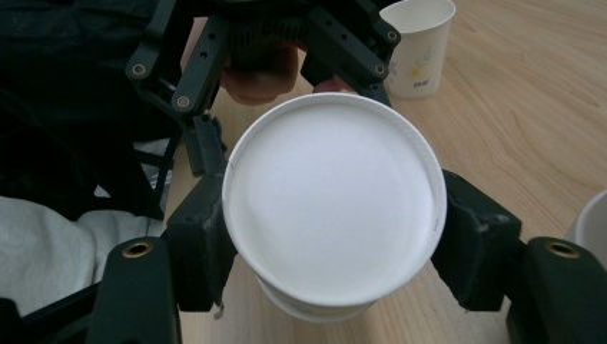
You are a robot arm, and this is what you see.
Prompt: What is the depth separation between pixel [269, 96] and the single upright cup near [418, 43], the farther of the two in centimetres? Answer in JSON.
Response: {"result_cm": 6.8}

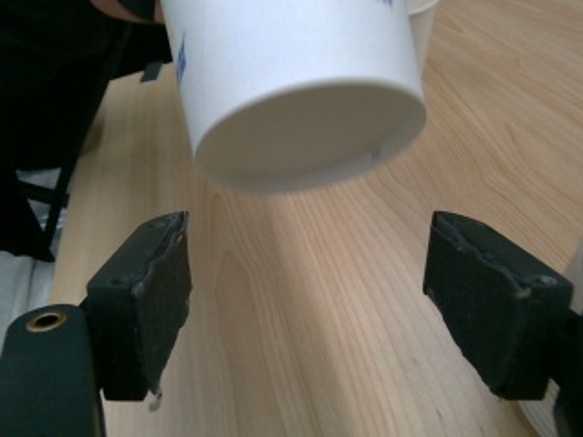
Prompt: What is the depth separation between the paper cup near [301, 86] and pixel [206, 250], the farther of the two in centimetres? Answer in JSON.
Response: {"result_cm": 19.6}

